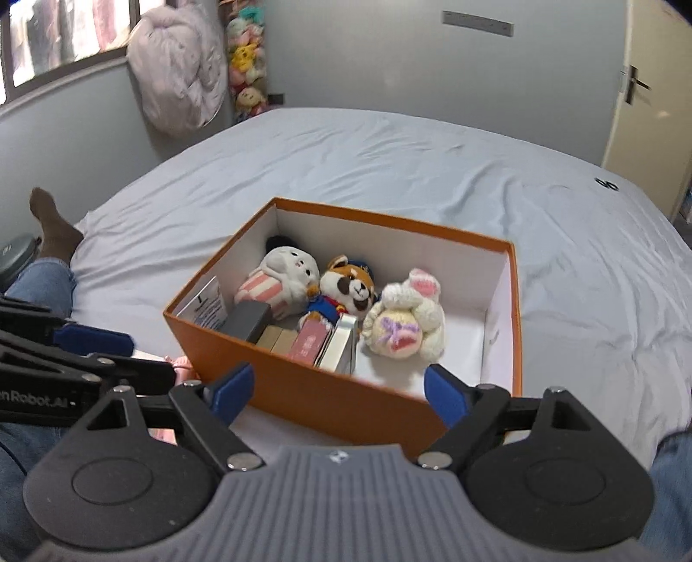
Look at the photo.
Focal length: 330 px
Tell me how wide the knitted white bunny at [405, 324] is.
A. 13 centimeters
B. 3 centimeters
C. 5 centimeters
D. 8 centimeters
D
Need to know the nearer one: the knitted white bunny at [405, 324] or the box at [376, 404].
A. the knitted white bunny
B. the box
B
